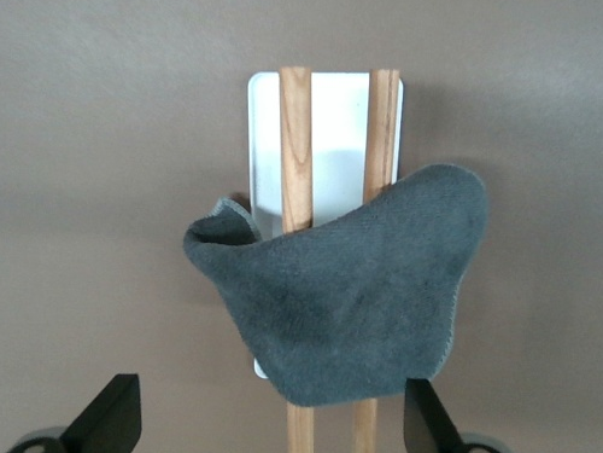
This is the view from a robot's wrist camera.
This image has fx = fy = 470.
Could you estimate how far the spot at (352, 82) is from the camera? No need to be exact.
0.32m

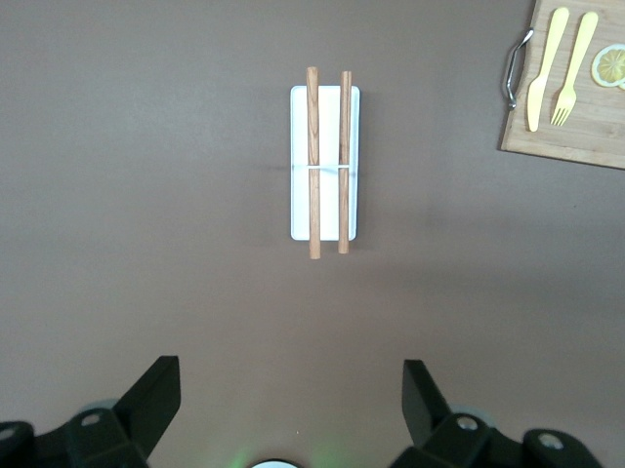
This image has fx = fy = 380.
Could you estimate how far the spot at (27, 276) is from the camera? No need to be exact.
0.64m

